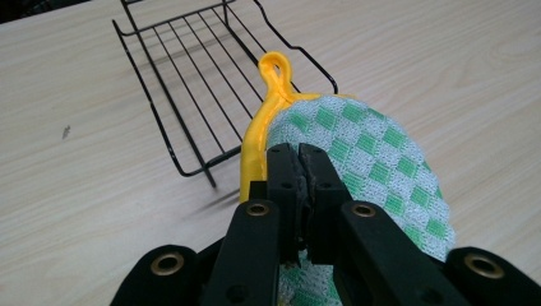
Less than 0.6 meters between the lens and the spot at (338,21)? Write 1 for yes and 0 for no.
1
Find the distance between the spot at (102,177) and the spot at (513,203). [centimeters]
About 36.1 centimeters apart.
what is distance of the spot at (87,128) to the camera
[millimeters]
275 millimeters, roughly.
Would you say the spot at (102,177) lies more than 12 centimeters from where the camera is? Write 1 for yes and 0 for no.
1
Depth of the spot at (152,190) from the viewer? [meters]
The camera is 0.242 meters from the spot at (152,190).
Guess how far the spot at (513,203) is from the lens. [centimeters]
About 23.7 centimeters from the camera.
